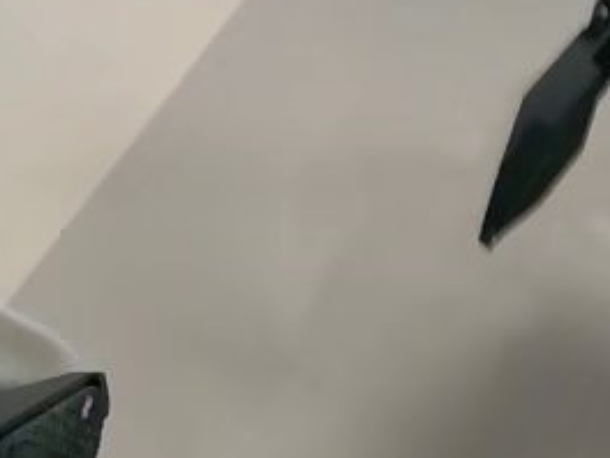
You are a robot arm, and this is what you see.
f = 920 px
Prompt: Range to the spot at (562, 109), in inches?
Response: Somewhere near 9.2 in.

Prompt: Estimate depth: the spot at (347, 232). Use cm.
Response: Estimated at 39.7 cm.

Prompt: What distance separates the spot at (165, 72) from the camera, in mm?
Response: Roughly 512 mm.

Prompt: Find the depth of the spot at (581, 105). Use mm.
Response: About 236 mm from the camera.

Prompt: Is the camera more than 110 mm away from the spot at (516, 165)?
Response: Yep

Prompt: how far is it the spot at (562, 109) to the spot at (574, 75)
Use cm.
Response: Roughly 1.2 cm.

